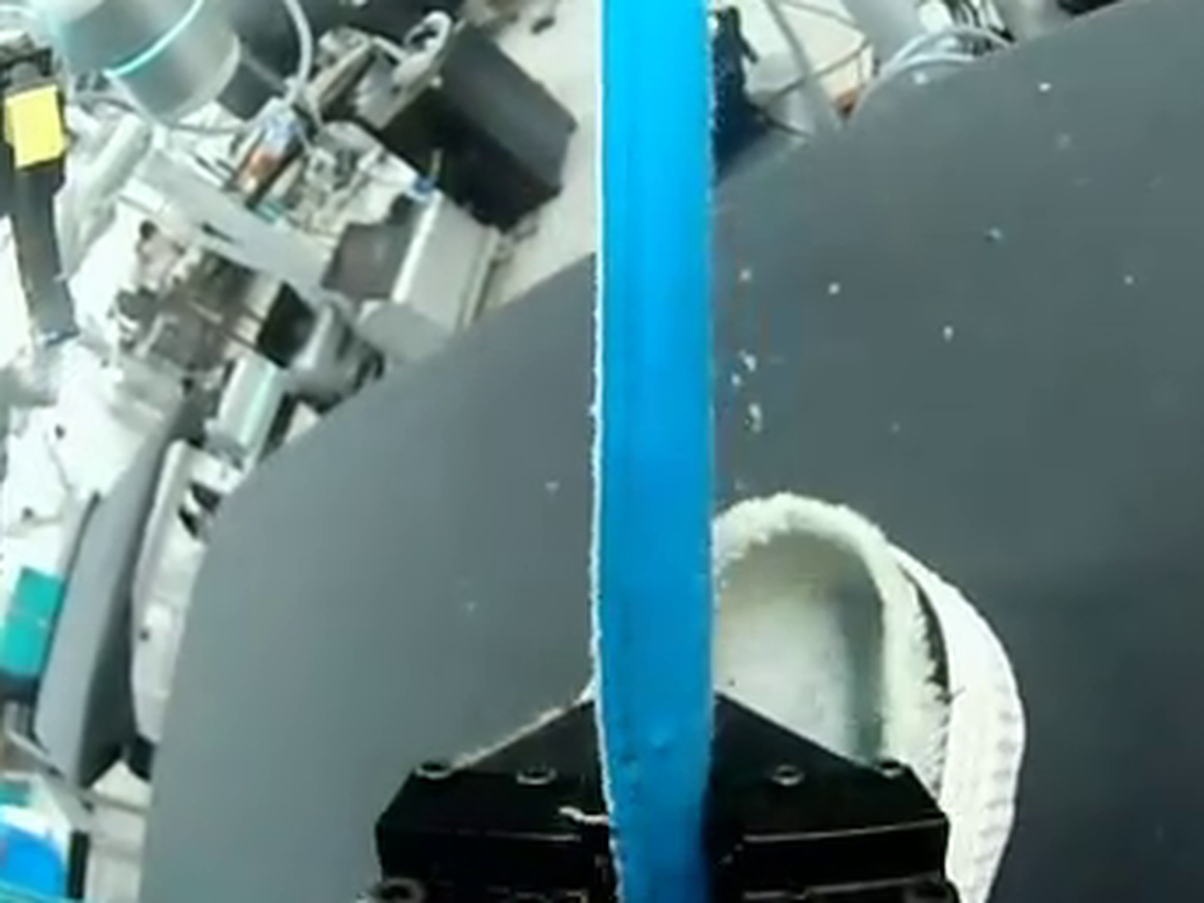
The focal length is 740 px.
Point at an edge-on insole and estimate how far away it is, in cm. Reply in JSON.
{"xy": [652, 390], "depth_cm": 7.2}
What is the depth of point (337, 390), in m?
2.160
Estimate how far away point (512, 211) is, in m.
2.154
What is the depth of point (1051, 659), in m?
0.135
